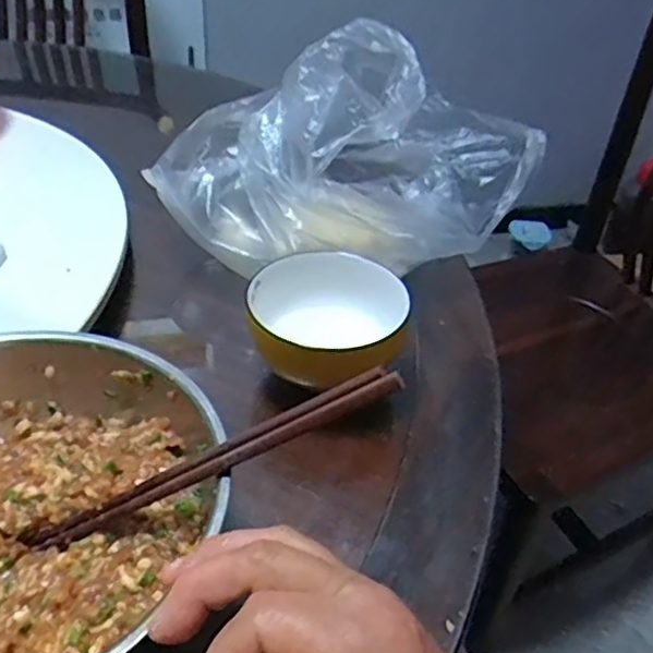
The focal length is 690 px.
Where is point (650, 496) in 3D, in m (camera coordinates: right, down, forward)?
(0.619, 0.325, 1.314)

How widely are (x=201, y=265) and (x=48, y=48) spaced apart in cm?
102.3

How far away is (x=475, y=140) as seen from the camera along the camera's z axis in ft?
2.307

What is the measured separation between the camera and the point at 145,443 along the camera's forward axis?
1.321 ft

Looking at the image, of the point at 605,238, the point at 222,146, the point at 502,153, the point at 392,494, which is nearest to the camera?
the point at 392,494

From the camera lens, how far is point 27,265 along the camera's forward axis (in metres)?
0.565

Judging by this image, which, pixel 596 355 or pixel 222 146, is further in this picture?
pixel 596 355

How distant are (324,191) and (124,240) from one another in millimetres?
180

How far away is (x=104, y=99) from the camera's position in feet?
4.791

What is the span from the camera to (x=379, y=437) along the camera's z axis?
0.484m

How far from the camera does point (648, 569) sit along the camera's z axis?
4.155 feet

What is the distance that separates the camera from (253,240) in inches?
22.47

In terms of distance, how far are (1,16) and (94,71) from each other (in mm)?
197

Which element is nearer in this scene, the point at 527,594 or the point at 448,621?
the point at 448,621

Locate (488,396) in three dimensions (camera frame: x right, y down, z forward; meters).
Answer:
(0.123, 0.053, 0.523)

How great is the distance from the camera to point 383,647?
22.0 centimetres

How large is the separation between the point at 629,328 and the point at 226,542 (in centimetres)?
106.7

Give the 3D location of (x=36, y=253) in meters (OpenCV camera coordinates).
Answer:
(-0.242, -0.061, 0.576)

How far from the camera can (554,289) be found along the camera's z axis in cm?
122.5

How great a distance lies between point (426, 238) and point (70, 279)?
0.962 feet

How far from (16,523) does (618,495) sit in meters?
1.237

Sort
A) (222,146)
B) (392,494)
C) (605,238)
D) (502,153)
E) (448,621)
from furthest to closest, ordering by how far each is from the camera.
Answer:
(605,238)
(502,153)
(222,146)
(392,494)
(448,621)

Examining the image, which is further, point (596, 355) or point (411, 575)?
point (596, 355)
